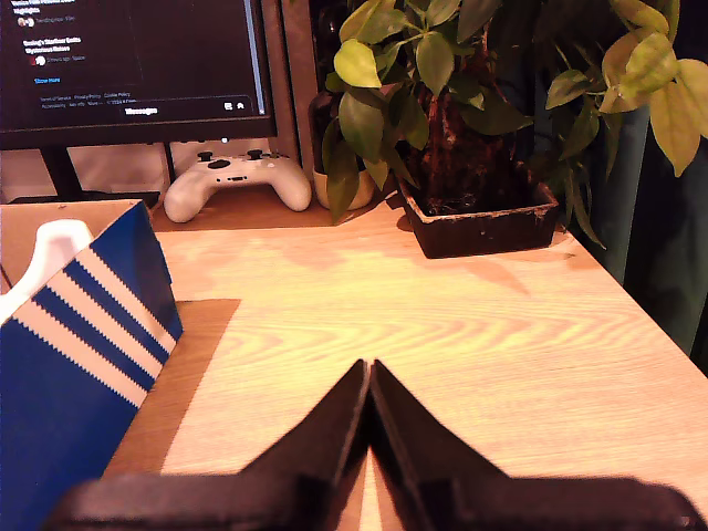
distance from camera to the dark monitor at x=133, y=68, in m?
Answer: 0.416 m
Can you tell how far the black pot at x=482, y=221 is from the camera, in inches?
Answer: 17.0 in
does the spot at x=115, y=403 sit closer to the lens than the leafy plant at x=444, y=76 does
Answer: Yep
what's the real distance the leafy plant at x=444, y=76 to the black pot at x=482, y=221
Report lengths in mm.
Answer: 130 mm
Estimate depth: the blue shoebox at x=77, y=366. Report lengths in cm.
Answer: 26.0 cm
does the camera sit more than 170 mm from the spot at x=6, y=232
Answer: Yep
